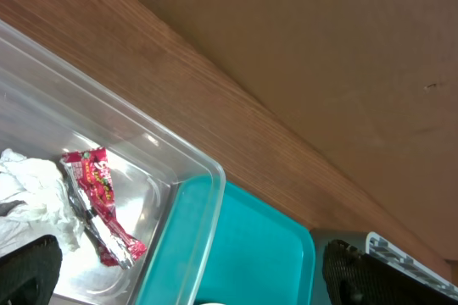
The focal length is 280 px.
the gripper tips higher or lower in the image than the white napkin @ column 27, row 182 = Lower
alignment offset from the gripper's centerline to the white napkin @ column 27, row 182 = Left 16.2 cm, down 7.2 cm
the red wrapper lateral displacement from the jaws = Left 11.3 cm
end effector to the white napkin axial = 15.7 cm
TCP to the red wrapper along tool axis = 19.0 cm
